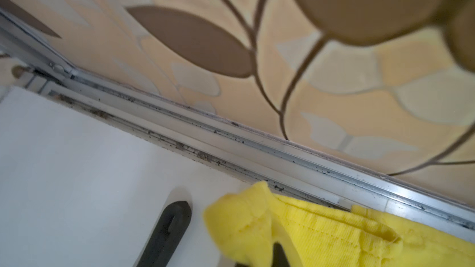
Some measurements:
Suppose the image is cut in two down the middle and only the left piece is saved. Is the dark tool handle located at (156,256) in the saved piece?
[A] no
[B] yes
B
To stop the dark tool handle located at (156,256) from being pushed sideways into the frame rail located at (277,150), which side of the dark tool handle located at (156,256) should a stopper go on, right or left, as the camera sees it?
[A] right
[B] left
A
